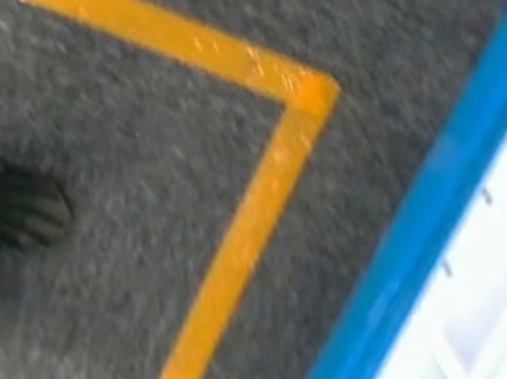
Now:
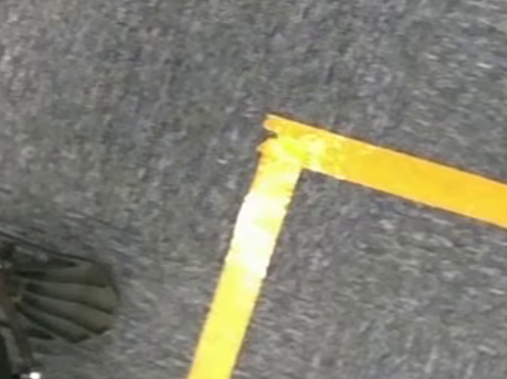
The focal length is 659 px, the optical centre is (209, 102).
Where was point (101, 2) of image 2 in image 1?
out of view
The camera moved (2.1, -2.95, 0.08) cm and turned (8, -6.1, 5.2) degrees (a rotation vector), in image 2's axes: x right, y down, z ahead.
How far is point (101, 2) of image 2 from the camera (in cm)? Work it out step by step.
Match in image 1: out of view, so can't triangulate
Estimated depth ≈ 49.6 cm
